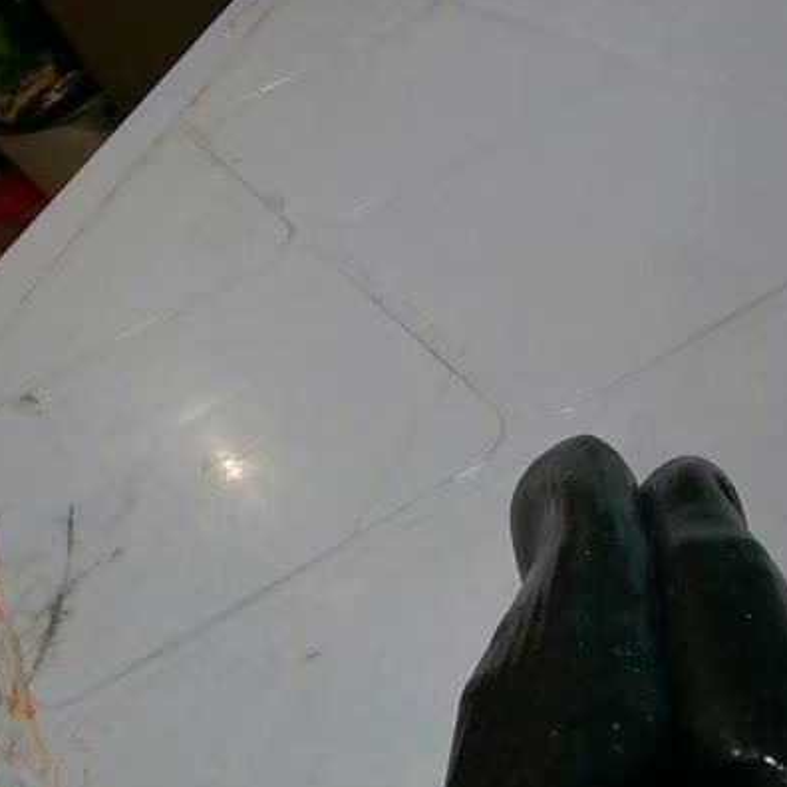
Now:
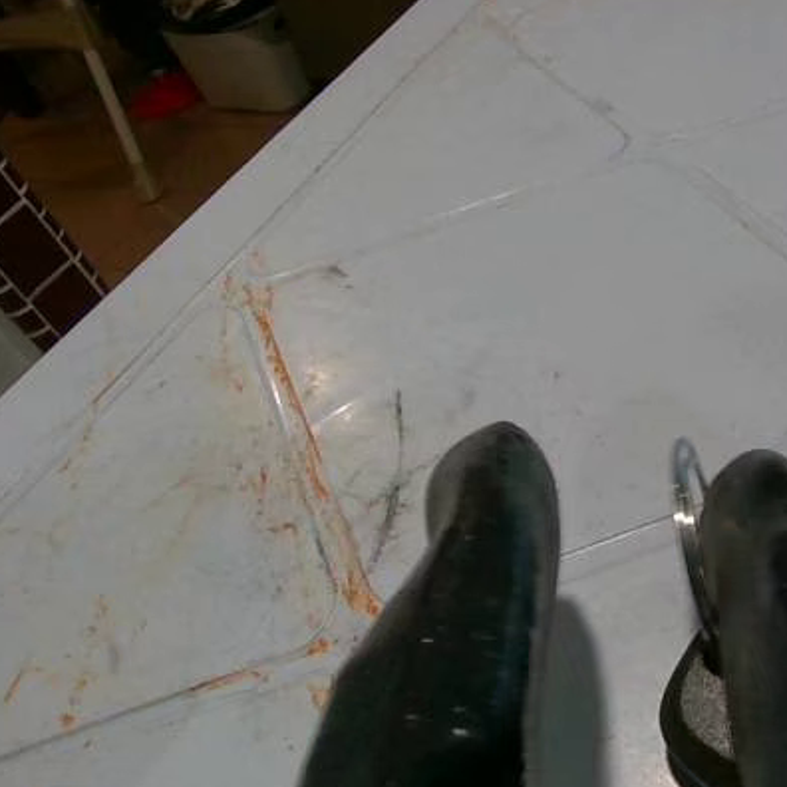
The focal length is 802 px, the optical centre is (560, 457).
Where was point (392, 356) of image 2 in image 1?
[70, 474]
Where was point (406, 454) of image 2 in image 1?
[72, 564]
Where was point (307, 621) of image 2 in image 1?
out of view
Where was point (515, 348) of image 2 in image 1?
[174, 448]
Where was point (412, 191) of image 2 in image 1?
[104, 311]
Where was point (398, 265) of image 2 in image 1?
[84, 385]
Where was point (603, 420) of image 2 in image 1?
[237, 502]
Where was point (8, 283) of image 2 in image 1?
out of view
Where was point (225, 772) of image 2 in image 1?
out of view
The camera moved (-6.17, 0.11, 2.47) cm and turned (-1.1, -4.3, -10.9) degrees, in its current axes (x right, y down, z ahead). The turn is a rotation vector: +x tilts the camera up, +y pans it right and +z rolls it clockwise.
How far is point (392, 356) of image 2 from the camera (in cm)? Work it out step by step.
Match in image 1: (70, 474)
Lens distortion: small
Without the rotation = (70, 474) rotated by (1.1, 4.3, 10.9) degrees = (155, 375)
Parallax in x = 155 - 392 = -237 px
Pixels from centre = 155 - 560 = -405 px
Depth = (focal length * move right - pixels from centre * move ahead) / parallax = (802 * (-6.17) - (-405) * 2.47) / (-237) = (-4948.34 - (-1000.35)) / (-237) = -3947.99 / (-237) = 16.7 cm
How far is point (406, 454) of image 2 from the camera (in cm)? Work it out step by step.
Match in image 1: (72, 564)
Lens distortion: small
Without the rotation = (72, 564) rotated by (1.1, 4.3, 10.9) degrees = (142, 460)
Parallax in x = 142 - 406 = -264 px
Pixels from centre = 142 - 560 = -418 px
Depth = (focal length * move right - pixels from centre * move ahead) / parallax = (802 * (-6.17) - (-418) * 2.47) / (-264) = (-4948.34 - (-1032.46)) / (-264) = -3915.88 / (-264) = 14.8 cm
